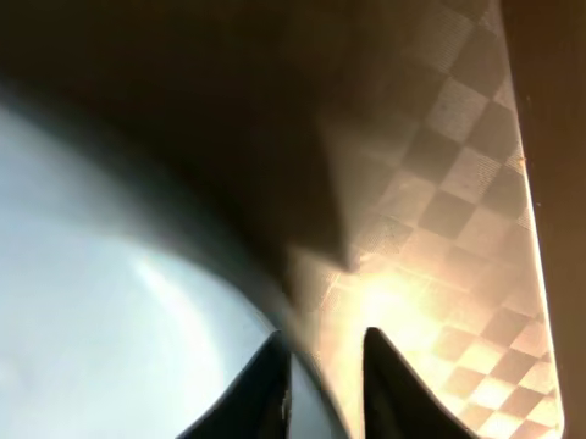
Query: Estimate the real-world distance between pixel (x=57, y=167) and pixel (x=131, y=77).
Result: 0.03 metres
Query: What distance separates pixel (x=72, y=85) from pixel (x=147, y=366)?
Result: 0.08 metres
Query: Judge whether pixel (x=131, y=77) lies more than 0.2 metres away from the camera. Return a boolean.
Result: false
Query: Work out whether pixel (x=57, y=167) or pixel (x=147, y=366) is the more distant one.
Result: pixel (x=147, y=366)
Query: Distance of pixel (x=154, y=305) relative to pixel (x=369, y=353)?
Result: 0.07 metres
Query: Need the closer of pixel (x=154, y=305) and pixel (x=72, y=85) to the camera.
Result: pixel (x=72, y=85)
Query: Find the distance between pixel (x=369, y=353) and the camera.
Result: 0.08 metres
